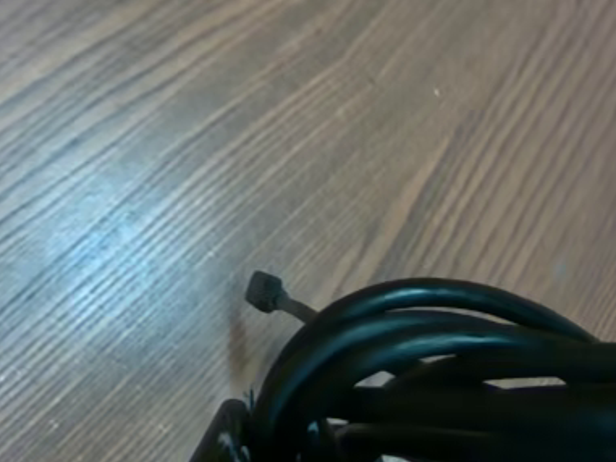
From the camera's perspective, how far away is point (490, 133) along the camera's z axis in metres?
0.304

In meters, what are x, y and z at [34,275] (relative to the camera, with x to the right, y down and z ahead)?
(-0.111, 0.018, 0.208)

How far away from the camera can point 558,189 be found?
311 millimetres

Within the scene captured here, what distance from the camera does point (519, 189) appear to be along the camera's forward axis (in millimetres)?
301

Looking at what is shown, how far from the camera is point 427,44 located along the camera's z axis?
30.4cm

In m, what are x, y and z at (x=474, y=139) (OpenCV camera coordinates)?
(0.093, -0.051, 0.299)

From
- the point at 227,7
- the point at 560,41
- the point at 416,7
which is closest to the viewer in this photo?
the point at 227,7

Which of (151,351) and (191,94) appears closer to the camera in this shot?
(151,351)

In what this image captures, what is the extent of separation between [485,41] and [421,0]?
4.6cm

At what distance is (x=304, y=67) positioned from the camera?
0.274 m

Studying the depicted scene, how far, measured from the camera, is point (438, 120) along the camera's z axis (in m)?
0.294

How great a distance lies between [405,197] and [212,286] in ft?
0.362

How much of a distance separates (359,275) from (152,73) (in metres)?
0.137

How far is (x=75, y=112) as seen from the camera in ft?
0.750

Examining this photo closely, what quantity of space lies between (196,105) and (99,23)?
0.058 meters

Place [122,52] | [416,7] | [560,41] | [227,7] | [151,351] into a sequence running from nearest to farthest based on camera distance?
[151,351] < [122,52] < [227,7] < [416,7] < [560,41]

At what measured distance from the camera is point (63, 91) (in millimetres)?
229

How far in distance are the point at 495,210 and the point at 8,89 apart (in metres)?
0.247

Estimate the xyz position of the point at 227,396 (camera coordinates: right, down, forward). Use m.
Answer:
(-0.035, 0.071, 0.222)

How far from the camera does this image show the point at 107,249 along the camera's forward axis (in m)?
0.220

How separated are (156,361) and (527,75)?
0.269 metres

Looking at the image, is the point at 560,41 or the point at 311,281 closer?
the point at 311,281

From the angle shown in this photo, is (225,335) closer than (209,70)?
Yes
